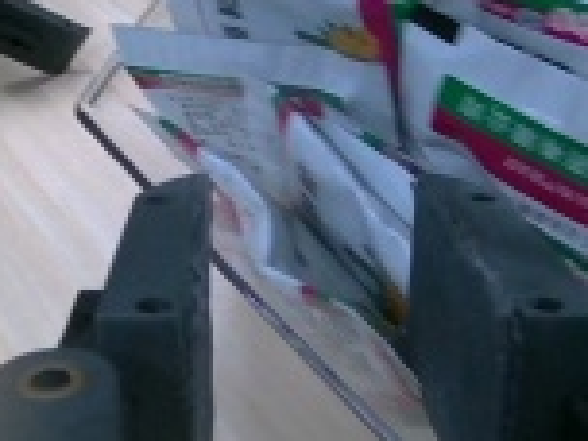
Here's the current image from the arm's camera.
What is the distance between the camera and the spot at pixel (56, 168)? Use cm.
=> 29.9
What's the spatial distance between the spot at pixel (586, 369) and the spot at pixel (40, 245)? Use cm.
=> 22.6
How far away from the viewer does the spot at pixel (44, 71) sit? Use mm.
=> 327
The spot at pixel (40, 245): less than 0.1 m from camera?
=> No
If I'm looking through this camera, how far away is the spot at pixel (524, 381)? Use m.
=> 0.078
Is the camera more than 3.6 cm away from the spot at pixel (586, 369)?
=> Yes
